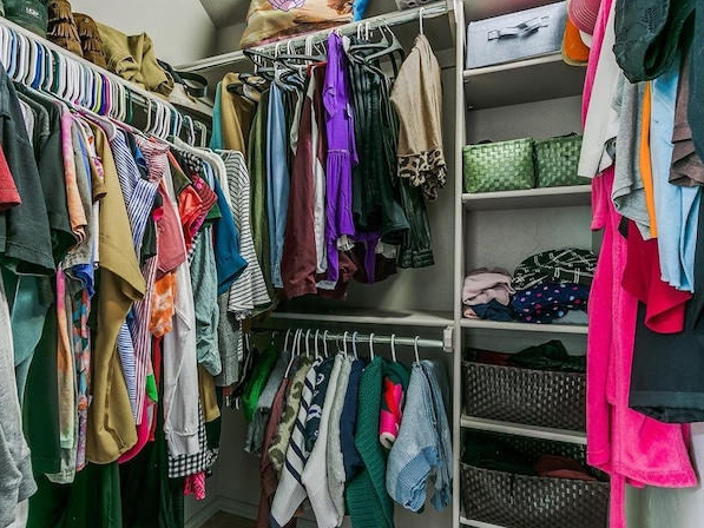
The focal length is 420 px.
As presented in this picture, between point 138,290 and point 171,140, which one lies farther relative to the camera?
point 171,140

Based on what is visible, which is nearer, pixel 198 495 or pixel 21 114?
pixel 21 114

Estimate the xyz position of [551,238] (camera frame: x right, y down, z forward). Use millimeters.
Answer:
(758, -97, 1628)

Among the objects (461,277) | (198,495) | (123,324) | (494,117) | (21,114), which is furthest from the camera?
(494,117)

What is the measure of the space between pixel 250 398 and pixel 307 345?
0.28 meters

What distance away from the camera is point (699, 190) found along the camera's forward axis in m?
0.59

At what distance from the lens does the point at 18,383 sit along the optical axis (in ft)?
2.56

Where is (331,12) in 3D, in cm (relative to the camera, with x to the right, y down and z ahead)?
(-8, -98, 164)

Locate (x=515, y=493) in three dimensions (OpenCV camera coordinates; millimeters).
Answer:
(500, 700, 1306)

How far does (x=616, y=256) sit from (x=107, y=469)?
1254 mm

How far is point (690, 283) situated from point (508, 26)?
1086mm

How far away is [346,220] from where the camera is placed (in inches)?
52.8

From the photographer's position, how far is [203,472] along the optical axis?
1.19 metres

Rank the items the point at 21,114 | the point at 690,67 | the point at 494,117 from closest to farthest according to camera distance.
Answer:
the point at 690,67 < the point at 21,114 < the point at 494,117

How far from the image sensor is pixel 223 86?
5.04ft

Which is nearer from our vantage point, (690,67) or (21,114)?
(690,67)

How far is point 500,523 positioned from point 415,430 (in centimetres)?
39

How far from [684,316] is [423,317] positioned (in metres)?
0.91

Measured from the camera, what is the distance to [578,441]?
4.06 ft

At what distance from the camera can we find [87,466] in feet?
3.44

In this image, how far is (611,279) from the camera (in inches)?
37.6

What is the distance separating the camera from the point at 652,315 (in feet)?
2.21

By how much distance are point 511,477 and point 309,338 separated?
0.81 meters
